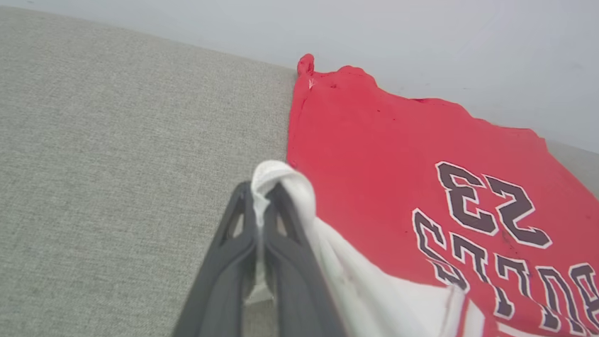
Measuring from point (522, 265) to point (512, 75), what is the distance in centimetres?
47.5

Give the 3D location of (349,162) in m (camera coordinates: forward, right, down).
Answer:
(0.297, 0.041, -0.005)

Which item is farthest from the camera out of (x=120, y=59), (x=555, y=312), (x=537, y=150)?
(x=537, y=150)

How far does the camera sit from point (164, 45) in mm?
377

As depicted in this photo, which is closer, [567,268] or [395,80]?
[567,268]

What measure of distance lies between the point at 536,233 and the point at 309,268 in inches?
11.96

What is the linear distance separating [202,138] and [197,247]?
0.099 m

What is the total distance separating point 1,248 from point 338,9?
0.516 metres

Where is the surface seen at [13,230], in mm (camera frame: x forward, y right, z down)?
(168, -152, 33)

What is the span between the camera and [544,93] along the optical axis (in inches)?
25.60

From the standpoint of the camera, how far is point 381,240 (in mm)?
241

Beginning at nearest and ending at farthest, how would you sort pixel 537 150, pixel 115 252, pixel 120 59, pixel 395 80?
pixel 115 252, pixel 120 59, pixel 537 150, pixel 395 80

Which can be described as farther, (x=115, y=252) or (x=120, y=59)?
(x=120, y=59)

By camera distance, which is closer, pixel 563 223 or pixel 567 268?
pixel 567 268

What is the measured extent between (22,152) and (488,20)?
63.4 cm

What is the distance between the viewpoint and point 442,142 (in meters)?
0.375

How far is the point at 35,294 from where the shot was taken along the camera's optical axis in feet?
0.500

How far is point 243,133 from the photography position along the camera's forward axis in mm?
285

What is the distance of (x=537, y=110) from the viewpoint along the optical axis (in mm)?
673

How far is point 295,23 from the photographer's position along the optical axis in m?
0.544

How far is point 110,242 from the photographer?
7.12 inches

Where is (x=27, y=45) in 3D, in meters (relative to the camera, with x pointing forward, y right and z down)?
(0.297, -0.255, -0.115)

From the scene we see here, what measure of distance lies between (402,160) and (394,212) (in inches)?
2.85
